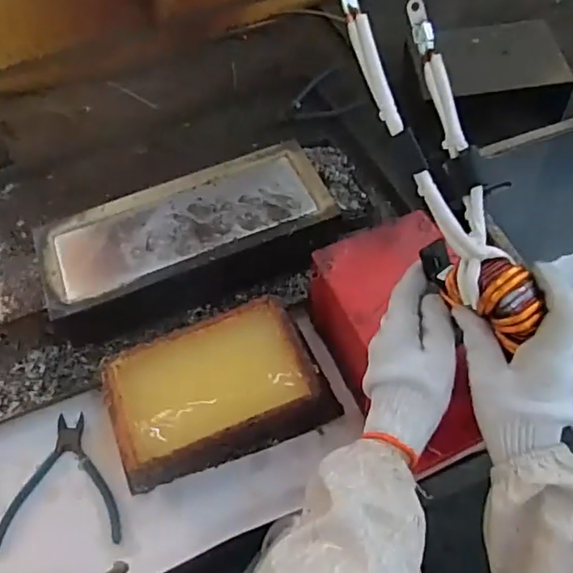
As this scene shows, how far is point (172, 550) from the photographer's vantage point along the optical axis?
0.552 m

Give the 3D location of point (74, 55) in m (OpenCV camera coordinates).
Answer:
(-0.367, -0.401, 1.003)

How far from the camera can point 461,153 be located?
1.444ft

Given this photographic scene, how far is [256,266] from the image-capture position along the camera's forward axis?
795mm

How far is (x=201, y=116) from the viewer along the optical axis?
2.965ft

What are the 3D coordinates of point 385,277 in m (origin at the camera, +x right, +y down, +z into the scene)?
(0.098, -0.009, 0.574)

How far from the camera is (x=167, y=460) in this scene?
21.37 inches

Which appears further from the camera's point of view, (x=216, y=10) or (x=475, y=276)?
(x=216, y=10)

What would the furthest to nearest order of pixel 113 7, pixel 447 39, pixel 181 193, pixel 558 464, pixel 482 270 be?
pixel 113 7
pixel 447 39
pixel 181 193
pixel 482 270
pixel 558 464

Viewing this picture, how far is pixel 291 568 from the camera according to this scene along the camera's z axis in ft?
1.175

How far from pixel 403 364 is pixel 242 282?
38.6 centimetres

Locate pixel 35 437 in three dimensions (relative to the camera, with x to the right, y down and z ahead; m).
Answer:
(-0.271, 0.163, 0.624)

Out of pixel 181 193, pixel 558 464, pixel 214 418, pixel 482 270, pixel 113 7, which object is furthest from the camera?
pixel 113 7

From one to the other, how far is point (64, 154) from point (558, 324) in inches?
29.39

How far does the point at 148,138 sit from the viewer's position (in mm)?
877

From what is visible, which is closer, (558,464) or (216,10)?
(558,464)

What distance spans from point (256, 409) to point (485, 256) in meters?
0.260

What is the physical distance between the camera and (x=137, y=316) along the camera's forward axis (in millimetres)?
705

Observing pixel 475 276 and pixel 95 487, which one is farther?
pixel 95 487

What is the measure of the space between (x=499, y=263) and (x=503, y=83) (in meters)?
0.486

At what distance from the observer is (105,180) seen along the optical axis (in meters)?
0.828

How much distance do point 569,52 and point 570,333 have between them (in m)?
0.719

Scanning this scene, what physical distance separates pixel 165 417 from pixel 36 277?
9.16 inches
